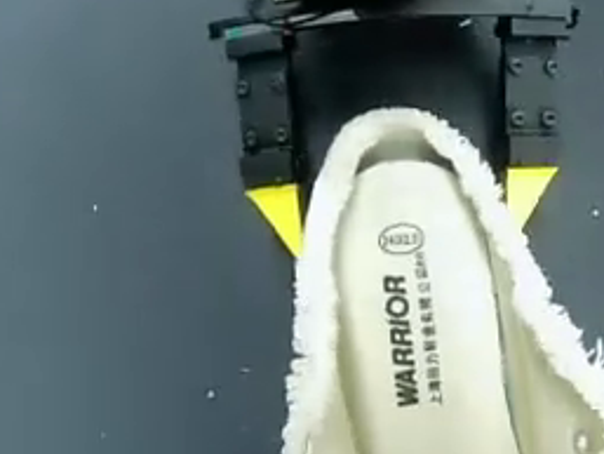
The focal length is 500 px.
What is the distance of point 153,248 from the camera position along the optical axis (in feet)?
0.782

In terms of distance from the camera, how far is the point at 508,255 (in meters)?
0.148

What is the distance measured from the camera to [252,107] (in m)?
0.188

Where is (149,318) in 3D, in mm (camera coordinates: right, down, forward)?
(-76, 40, 234)

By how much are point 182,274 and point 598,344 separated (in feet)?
0.638

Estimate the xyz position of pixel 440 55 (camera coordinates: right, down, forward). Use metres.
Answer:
(0.060, -0.083, 0.222)

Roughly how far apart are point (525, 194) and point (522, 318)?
62 millimetres

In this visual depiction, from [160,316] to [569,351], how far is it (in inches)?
7.21

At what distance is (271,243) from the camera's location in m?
0.225

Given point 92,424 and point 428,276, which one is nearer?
point 428,276

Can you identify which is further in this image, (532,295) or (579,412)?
(532,295)

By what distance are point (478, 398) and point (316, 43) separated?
0.180 m

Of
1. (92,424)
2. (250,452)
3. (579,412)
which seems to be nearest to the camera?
(579,412)

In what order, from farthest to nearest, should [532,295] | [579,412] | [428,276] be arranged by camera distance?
[428,276] → [532,295] → [579,412]

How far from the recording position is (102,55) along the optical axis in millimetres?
268

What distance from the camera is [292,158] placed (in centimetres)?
19.1

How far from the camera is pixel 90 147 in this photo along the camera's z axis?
0.258 metres

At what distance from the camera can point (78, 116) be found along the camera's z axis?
264 millimetres

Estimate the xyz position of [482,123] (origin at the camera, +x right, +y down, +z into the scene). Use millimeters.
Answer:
(78, -49, 212)

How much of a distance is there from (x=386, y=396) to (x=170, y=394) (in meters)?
0.109

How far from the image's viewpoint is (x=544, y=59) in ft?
0.538

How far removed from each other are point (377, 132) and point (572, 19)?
8.3 cm

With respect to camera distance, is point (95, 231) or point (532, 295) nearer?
point (532, 295)
